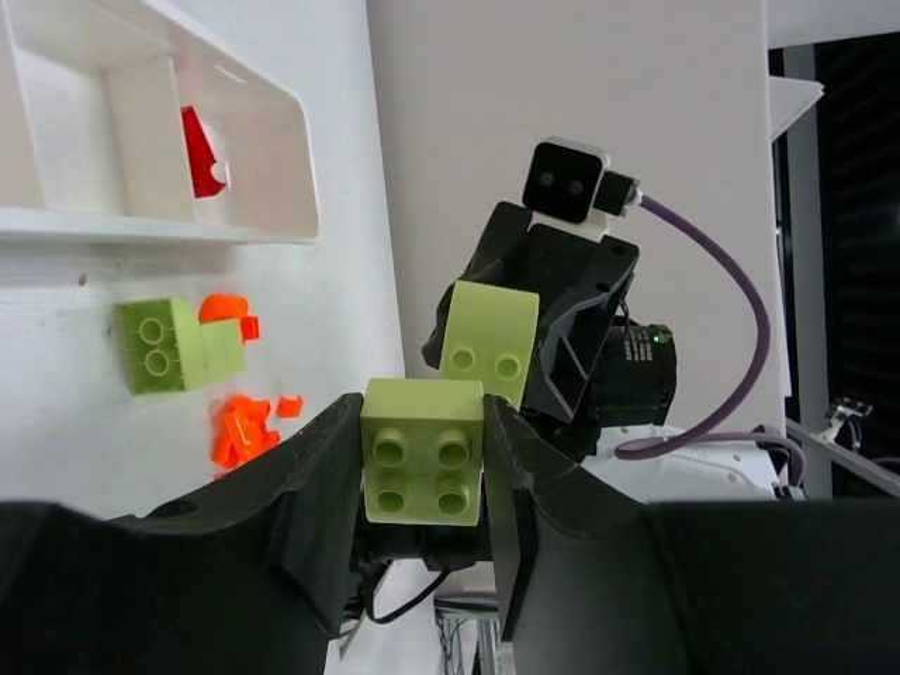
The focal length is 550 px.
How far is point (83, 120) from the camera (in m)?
0.252
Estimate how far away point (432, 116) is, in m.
0.816
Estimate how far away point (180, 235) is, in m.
0.225
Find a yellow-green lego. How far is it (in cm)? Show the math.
Pixel: (423, 425)
Edge pixels: (418, 524), (423, 380)
Size in pixels = sqrt((423 - 418)^2 + (524 - 380)^2) = 144 px
Real size ≈ 3.9 cm
Distance = focal length * real size / size in pixels = 550 * 3.9 / 144 = 14.9 cm
